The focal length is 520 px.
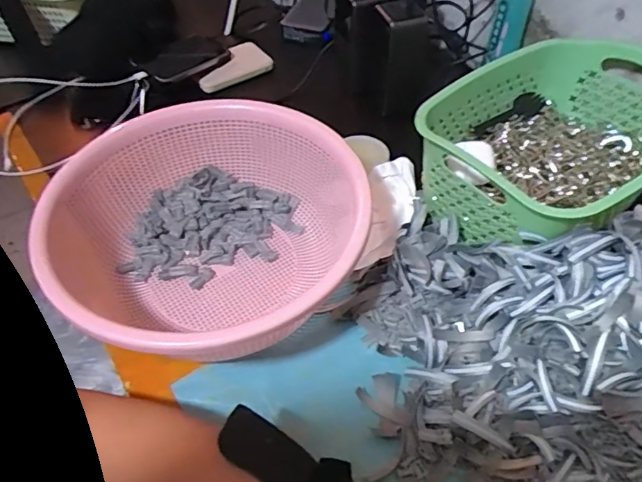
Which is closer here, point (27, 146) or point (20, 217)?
point (27, 146)

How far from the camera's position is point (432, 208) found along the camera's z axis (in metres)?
0.547

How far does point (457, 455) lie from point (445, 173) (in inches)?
9.80

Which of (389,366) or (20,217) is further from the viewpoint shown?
(20,217)

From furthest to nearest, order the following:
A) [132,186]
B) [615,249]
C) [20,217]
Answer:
[20,217] → [132,186] → [615,249]

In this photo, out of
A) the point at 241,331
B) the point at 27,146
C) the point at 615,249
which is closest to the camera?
the point at 241,331

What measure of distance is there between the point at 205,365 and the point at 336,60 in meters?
0.458

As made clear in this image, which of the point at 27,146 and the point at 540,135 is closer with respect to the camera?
the point at 540,135

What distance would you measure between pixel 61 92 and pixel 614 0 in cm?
65.8

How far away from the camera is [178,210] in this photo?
1.803 feet

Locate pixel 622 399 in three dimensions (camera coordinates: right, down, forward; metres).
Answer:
(0.225, 0.118, 0.390)

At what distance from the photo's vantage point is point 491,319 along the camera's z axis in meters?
0.452

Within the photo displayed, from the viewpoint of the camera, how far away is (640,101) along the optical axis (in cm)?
56.2

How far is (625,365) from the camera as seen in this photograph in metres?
0.403

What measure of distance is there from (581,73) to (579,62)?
1.6 cm

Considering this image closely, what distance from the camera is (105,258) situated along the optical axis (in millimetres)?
501

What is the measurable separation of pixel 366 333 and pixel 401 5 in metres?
0.392

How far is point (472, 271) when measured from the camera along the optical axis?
18.63 inches

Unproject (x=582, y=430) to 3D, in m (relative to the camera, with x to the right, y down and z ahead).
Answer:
(0.201, 0.146, 0.402)

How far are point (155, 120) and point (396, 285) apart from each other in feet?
0.943

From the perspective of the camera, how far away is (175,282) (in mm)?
501

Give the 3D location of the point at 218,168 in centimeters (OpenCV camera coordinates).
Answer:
(-11.2, -7.9, 56.9)

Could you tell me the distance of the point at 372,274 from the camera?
20.03 inches
